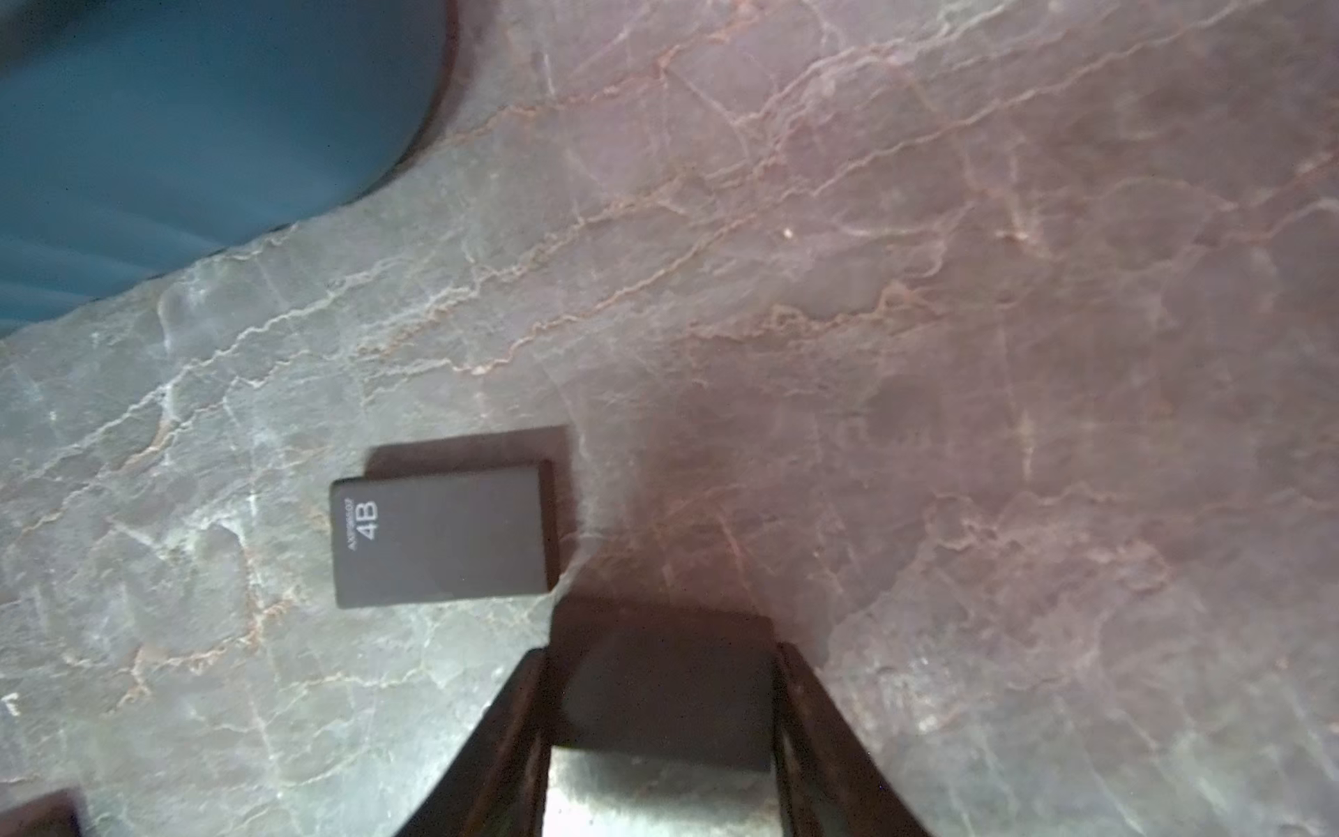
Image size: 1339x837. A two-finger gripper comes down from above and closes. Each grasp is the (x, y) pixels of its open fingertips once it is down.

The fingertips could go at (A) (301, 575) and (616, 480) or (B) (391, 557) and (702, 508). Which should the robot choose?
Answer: A

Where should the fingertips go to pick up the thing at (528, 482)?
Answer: [[448, 412], [462, 647]]

